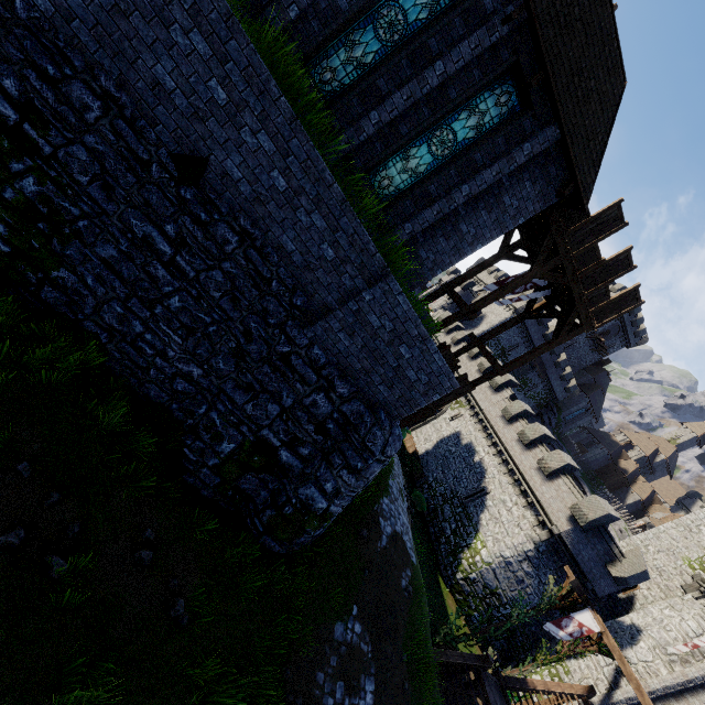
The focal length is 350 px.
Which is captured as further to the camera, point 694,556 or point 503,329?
point 694,556

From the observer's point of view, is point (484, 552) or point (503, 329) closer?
point (503, 329)

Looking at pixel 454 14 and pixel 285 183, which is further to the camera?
pixel 454 14

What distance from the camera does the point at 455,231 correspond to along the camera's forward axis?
11453mm

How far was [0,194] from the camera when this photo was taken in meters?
5.58

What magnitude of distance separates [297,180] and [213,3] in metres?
2.50

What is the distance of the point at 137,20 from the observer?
16.6 feet

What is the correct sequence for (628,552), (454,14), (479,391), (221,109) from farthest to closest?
(479,391)
(628,552)
(454,14)
(221,109)

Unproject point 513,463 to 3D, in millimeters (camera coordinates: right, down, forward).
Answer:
(12683, 8701, 27703)

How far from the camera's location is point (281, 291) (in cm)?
713

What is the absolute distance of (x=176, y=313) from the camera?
22.4ft

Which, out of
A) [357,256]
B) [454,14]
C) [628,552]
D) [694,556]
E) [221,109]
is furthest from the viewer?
[694,556]

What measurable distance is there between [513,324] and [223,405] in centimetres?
1620

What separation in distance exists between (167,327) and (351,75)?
803 centimetres

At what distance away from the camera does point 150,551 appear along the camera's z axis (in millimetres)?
6523

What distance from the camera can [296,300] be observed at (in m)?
7.25

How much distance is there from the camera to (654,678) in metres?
19.1

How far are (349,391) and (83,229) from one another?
5931 mm

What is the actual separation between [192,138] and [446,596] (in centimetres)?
2801

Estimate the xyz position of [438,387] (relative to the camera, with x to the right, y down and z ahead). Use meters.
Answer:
(2.12, 0.85, 8.66)

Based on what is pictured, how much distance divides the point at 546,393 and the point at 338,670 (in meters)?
60.0

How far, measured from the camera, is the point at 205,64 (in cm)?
538

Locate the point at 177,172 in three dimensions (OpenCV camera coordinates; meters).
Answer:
(-2.97, -3.07, 6.00)
